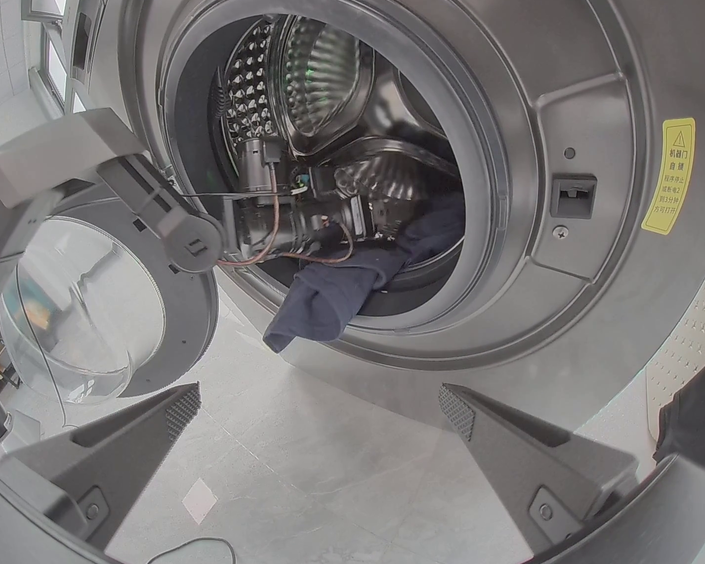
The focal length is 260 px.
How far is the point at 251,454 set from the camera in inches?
19.70

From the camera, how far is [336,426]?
51.1 cm

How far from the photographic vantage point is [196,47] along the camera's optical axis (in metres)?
0.109

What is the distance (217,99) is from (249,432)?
66.4 centimetres

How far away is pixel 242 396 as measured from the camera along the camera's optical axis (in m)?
0.622

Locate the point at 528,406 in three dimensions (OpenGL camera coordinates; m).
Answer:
(0.196, -0.138, -0.245)

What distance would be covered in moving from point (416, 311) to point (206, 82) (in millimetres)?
287

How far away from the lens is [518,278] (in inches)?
5.96

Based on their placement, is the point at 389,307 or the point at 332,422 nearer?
the point at 389,307

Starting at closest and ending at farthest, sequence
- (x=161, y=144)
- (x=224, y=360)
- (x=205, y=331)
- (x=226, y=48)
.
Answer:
(x=226, y=48)
(x=161, y=144)
(x=205, y=331)
(x=224, y=360)

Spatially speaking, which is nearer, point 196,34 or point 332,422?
point 196,34

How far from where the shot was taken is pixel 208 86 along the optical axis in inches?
7.01

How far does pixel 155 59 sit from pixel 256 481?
707mm

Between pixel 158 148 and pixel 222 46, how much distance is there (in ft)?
0.539

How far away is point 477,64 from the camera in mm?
80

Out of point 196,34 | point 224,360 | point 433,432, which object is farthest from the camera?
point 224,360

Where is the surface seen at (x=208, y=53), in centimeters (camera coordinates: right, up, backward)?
(-10.5, 17.5, -13.0)

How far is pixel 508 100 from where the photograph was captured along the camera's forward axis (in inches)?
3.40

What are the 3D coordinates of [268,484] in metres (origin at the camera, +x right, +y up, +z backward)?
(-0.159, -0.431, -0.444)

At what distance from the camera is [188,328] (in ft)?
1.173

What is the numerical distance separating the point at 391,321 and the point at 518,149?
0.619 ft

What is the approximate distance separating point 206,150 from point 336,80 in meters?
0.257

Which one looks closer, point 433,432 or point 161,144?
point 161,144
